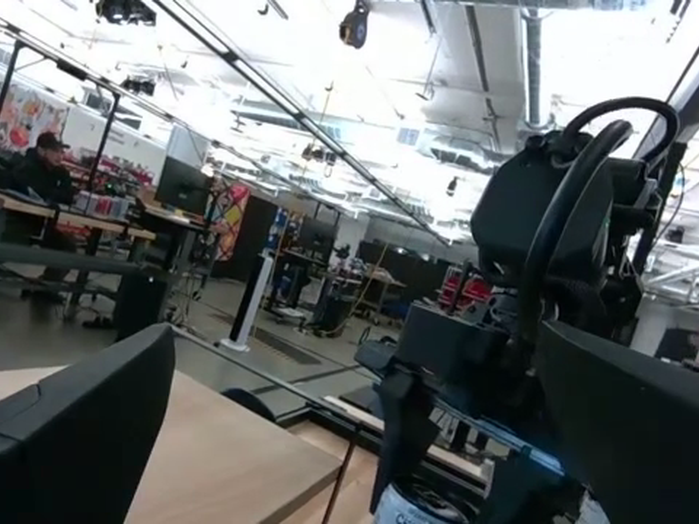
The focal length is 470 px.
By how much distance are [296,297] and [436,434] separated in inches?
202.92

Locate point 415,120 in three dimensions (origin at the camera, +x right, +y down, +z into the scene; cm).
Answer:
(72.4, -157.8, 533.2)

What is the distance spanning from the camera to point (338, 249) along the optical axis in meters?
5.413

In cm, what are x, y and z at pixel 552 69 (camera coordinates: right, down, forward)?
(152.4, -145.7, 368.6)

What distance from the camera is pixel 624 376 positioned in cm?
8.3

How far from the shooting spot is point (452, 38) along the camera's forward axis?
367.7cm

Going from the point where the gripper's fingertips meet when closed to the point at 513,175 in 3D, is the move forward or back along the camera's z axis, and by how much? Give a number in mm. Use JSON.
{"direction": "forward", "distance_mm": 143}

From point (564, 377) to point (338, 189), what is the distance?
545.4 cm

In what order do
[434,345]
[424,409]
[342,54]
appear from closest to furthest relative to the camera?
1. [434,345]
2. [424,409]
3. [342,54]

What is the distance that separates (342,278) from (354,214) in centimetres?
75.5

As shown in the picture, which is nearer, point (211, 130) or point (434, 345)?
point (434, 345)

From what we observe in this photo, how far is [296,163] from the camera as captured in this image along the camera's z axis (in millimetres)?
5466

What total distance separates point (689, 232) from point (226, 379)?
15.216 feet

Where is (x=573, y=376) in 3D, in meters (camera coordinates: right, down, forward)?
(0.044, 0.022, 0.096)

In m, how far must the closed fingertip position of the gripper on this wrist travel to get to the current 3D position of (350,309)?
5.329

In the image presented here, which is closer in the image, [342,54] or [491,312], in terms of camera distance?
[491,312]

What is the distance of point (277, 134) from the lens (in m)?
5.435

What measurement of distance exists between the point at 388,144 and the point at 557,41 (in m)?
2.317

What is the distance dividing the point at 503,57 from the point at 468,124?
1.274m

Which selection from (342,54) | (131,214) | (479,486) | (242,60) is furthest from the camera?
(242,60)

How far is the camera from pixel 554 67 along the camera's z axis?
3659 millimetres

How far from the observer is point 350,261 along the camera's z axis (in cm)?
541.3

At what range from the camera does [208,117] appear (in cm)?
531.8

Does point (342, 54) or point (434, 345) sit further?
point (342, 54)

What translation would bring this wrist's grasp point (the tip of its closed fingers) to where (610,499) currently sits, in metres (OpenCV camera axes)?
(0.045, 0.023, -0.022)

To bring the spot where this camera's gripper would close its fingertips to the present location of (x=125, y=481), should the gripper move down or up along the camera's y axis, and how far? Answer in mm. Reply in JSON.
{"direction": "down", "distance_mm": 20}

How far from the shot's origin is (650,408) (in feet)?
0.255
